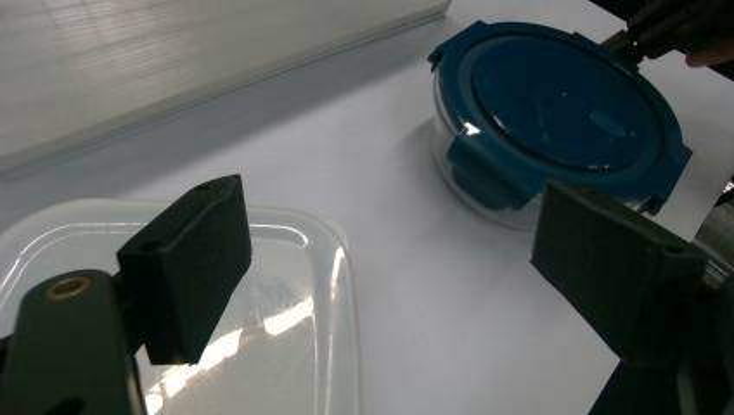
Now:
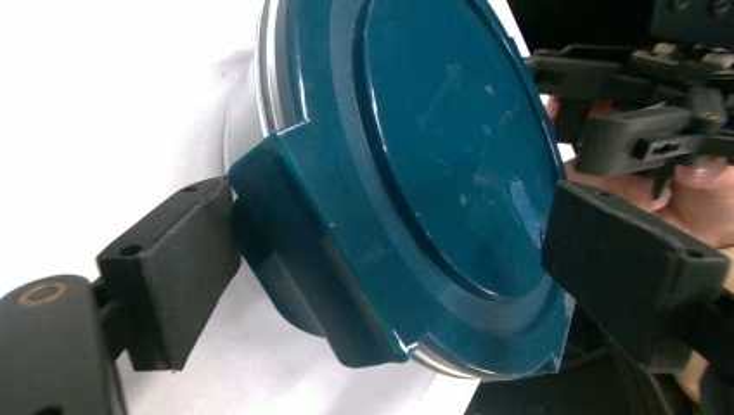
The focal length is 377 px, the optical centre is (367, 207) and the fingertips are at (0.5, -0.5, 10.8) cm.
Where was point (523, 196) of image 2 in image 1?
[603, 117]
